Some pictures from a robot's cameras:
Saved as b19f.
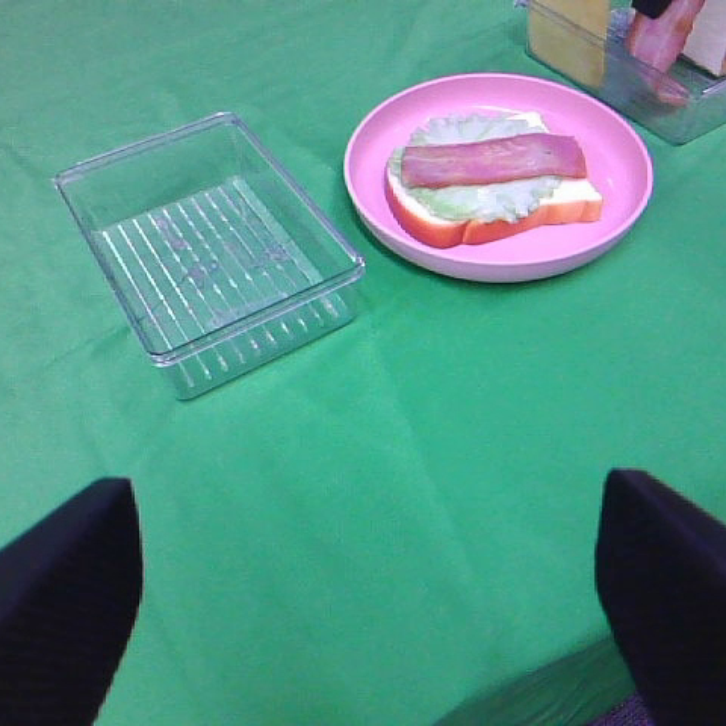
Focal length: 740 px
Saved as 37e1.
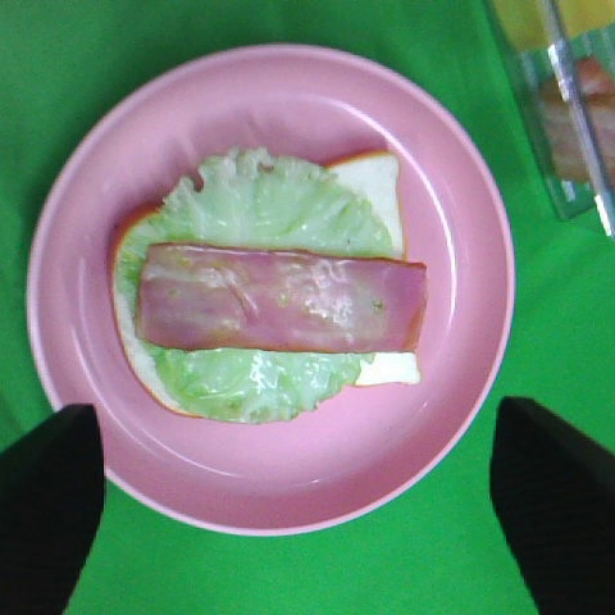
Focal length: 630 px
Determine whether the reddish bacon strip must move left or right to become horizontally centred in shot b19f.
Left
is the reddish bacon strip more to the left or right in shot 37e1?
Left
